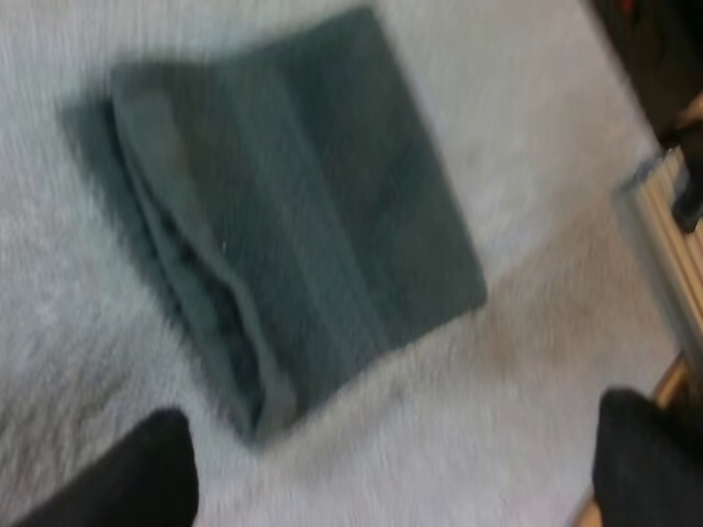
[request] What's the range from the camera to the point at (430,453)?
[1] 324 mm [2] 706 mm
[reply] 1
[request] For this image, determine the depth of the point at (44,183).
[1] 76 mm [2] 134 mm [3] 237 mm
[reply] 3
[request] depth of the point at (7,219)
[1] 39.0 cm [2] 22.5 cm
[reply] 2
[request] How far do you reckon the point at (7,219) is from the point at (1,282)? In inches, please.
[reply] 0.9 in.
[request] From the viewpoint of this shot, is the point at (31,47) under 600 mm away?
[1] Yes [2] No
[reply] 1
